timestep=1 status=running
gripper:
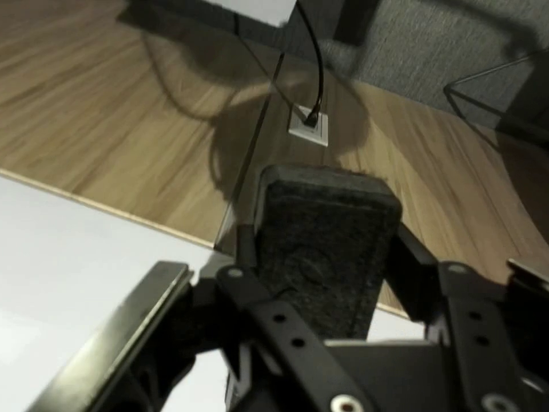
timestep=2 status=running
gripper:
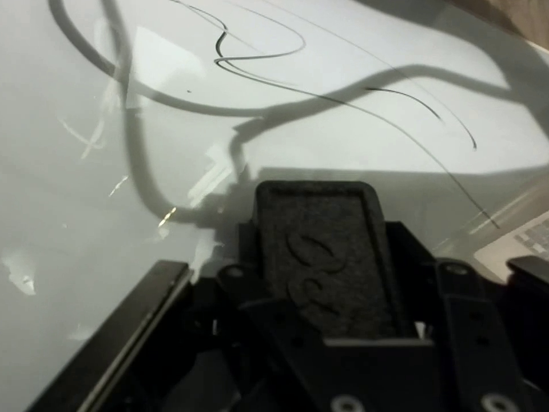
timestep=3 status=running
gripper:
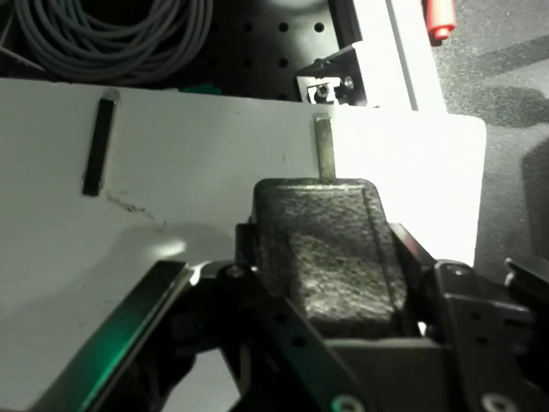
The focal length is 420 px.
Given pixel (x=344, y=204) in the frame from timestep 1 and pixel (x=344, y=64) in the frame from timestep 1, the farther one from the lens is pixel (x=344, y=64) in the frame from timestep 1.
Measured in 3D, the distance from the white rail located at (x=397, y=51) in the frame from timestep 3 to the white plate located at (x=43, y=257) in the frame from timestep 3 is 25 cm.
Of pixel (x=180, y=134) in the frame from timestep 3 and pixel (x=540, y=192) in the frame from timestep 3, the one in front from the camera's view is pixel (x=180, y=134) in the frame from timestep 3.
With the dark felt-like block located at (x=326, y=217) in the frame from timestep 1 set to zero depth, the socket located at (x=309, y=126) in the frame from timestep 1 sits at 71 cm.
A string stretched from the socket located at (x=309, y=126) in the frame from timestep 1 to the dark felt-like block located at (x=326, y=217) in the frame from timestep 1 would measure 73 cm.
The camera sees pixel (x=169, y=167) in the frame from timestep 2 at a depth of 20 cm.
